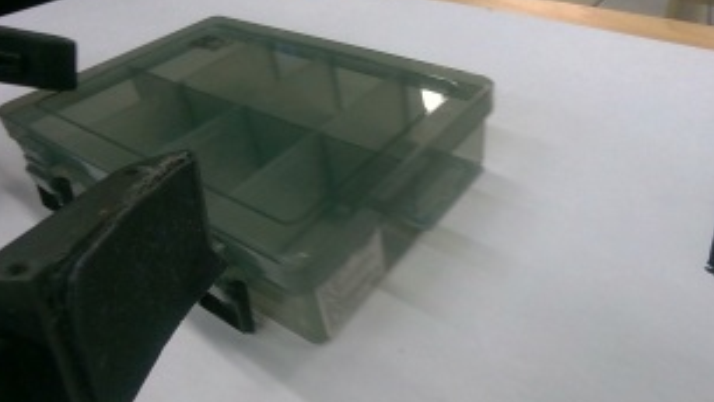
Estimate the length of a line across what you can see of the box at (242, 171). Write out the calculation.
Actual span ≈ 21.0 cm
Opposite edges: (0, 115), (436, 217)
Span in pixels = sqrt((436 - 0)^2 + (217 - 115)^2) = 448 px
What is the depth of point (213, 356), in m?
0.177
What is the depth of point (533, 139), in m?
0.276
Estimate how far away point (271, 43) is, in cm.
29.5
